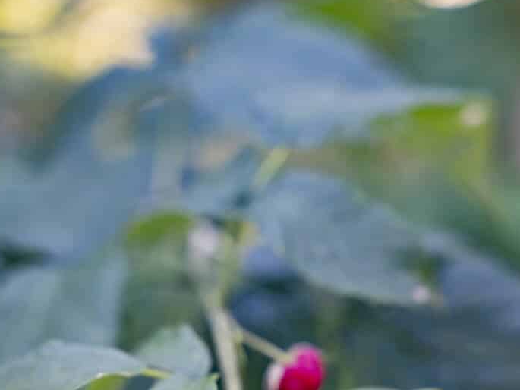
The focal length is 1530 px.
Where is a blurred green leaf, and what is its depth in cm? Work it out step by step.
Pixel: (299, 79)
Edges: (195, 59), (464, 104)
Apparent size = sqrt((464 - 195)**2 + (104 - 59)**2) = 273 px
Physical size ~ 8.7 cm
Depth = focal length * physical size / apparent size = 1530 * 8.7 / 273 = 48.8 cm
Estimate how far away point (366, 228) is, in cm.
38.7
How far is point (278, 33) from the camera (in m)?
0.526
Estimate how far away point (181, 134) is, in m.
0.514
